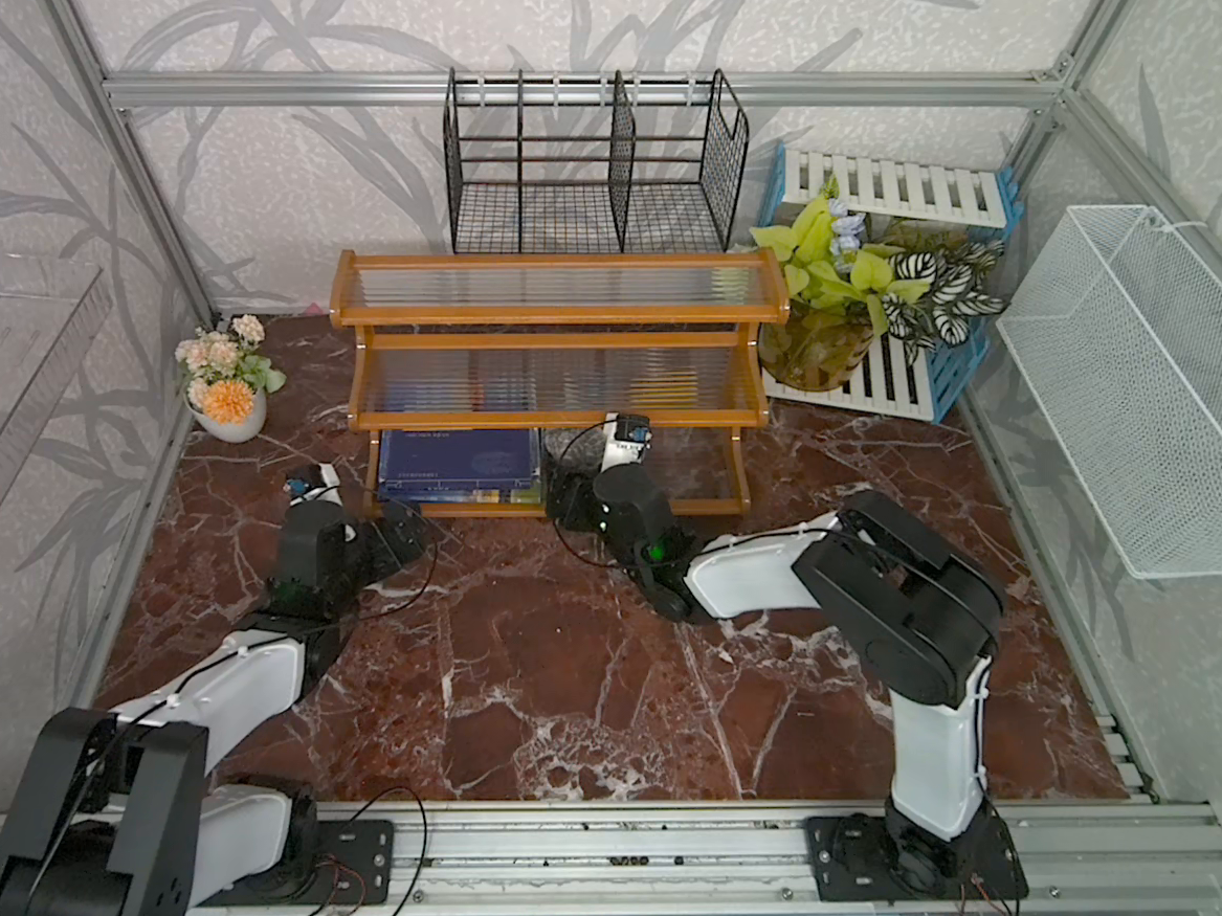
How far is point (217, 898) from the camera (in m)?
0.729
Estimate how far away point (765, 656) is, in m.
0.888
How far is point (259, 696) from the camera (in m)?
0.575
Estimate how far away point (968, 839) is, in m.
0.638
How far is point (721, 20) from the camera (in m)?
0.923
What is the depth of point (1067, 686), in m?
0.864
